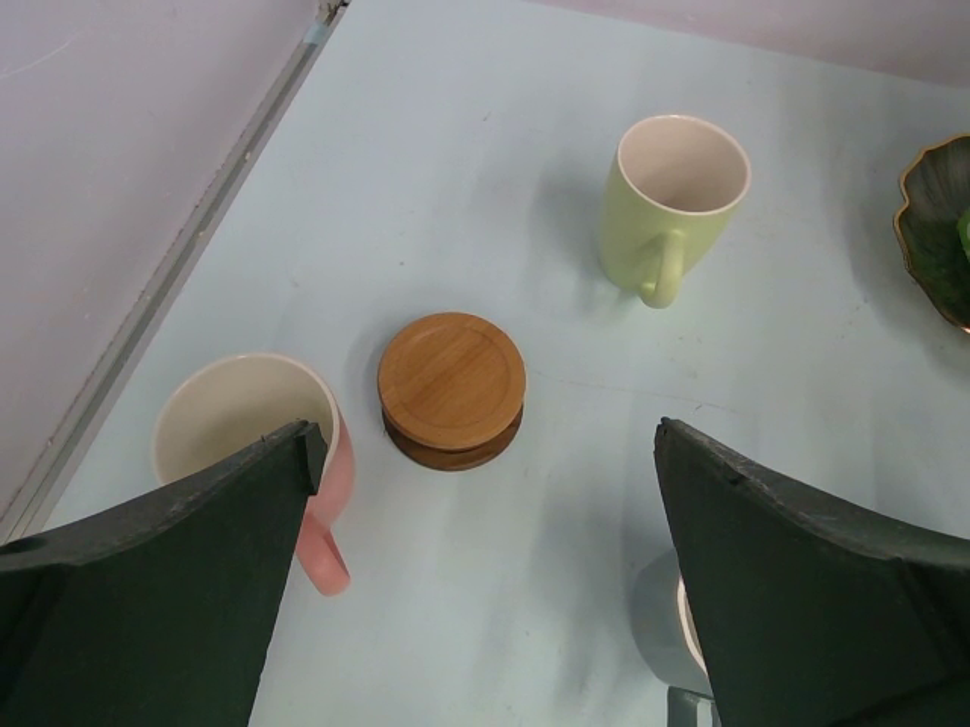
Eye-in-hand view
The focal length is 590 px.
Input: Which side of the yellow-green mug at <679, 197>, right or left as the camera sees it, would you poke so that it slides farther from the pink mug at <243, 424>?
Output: Left
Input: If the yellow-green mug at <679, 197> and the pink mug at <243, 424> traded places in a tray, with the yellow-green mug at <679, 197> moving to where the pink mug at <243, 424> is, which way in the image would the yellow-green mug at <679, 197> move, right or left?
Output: Left
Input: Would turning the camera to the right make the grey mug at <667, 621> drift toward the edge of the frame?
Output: No
